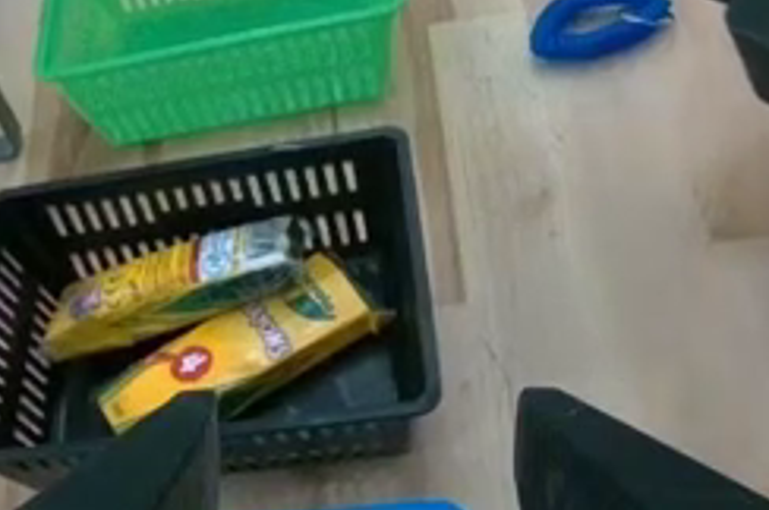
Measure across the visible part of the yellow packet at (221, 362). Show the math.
True size ≈ 9.5 cm
Edges: (111, 426), (354, 287)
Size in the image = √((354 − 111)² + (426 − 287)²) = 280 px
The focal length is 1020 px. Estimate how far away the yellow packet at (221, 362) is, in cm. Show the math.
Depth = focal length × true size / size in the image = 1020 × 9.5 / 280 = 34.6 cm
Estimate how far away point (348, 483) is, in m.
0.34
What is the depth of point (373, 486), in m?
0.33
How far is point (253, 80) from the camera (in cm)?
42.0
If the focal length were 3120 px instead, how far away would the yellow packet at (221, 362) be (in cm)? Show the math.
Depth = focal length × true size / size in the image = 3120 × 9.5 / 280 = 105.9 cm
